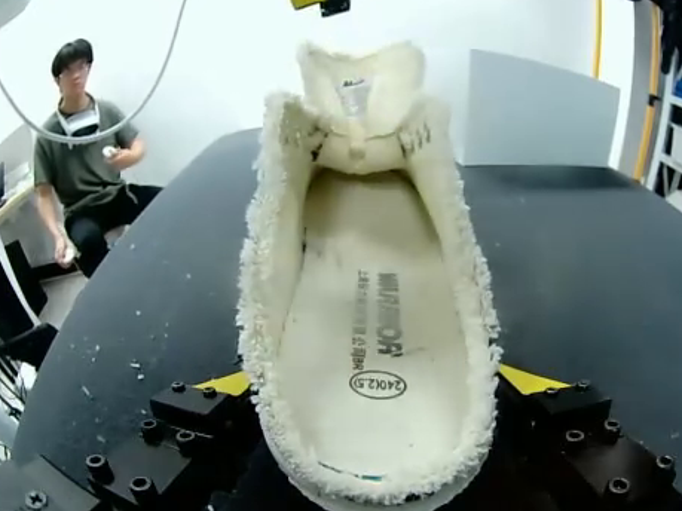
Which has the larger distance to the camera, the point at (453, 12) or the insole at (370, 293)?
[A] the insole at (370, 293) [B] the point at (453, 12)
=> [B] the point at (453, 12)
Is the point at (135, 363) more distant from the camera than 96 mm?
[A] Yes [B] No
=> [A] Yes
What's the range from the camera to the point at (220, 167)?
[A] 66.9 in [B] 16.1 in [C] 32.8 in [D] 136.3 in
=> [B] 16.1 in
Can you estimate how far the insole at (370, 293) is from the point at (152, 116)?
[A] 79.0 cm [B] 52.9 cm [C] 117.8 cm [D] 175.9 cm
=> [D] 175.9 cm
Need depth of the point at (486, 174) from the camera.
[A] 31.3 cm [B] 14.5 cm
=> [A] 31.3 cm
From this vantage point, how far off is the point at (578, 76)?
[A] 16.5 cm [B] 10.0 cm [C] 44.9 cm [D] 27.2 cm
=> [D] 27.2 cm
